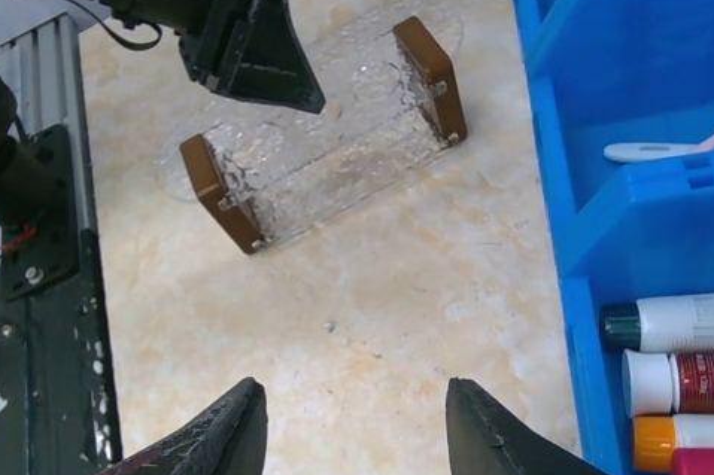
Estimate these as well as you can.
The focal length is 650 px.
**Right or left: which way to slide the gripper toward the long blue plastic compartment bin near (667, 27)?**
Right.

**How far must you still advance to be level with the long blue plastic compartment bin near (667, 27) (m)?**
About 0.291 meters.

